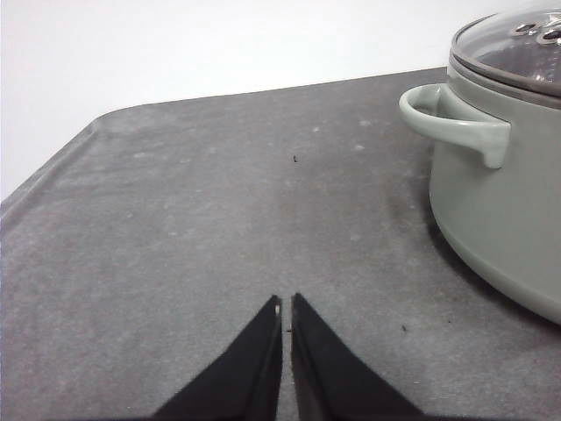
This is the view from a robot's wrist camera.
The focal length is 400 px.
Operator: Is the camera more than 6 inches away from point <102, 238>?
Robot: Yes
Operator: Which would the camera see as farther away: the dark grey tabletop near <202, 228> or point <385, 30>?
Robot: Point <385, 30> is the more distant one.
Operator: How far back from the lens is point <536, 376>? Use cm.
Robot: 21.7 centimeters or so.
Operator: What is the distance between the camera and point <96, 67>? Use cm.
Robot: Approximately 70.0 centimeters.
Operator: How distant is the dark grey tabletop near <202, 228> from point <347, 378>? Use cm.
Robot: About 31.2 centimeters.
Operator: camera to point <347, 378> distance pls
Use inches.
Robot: Approximately 3.2 inches.
